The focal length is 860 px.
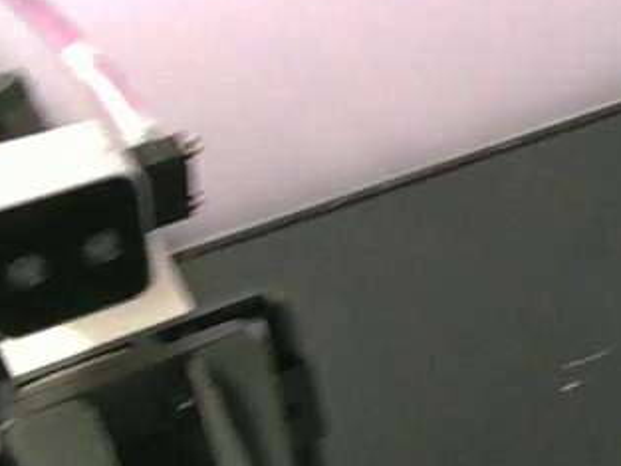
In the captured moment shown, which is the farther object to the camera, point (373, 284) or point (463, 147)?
point (463, 147)

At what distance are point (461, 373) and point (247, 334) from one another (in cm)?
44.8

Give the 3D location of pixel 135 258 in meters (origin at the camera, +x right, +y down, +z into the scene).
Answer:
(-0.043, 0.006, 0.212)

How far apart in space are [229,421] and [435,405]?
0.44 metres

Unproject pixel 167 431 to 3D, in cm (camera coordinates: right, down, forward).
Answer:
(-3.7, 5.2, 22.8)

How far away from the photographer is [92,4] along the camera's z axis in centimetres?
68.6

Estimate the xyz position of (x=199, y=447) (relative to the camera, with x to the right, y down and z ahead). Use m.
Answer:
(-0.030, 0.058, 0.234)

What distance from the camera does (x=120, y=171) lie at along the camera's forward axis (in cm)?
19.3

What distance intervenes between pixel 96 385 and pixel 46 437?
17mm

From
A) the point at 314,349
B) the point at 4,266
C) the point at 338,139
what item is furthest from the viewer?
the point at 338,139

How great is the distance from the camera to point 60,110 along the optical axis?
0.73 m

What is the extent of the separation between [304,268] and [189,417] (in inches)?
20.92

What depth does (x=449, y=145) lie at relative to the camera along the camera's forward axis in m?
0.91

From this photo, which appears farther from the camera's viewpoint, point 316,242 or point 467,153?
point 467,153

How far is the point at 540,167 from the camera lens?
2.717 feet

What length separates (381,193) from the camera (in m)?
0.83

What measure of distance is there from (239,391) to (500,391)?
1.476 feet

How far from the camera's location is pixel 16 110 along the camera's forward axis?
278 millimetres

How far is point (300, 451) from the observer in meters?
0.26

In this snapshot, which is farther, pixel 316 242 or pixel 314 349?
pixel 316 242

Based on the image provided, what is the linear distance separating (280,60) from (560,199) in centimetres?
28.7

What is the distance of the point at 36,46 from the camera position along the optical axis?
695 millimetres

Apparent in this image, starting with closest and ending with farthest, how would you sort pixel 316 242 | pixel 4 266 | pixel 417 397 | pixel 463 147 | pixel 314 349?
1. pixel 4 266
2. pixel 417 397
3. pixel 314 349
4. pixel 316 242
5. pixel 463 147
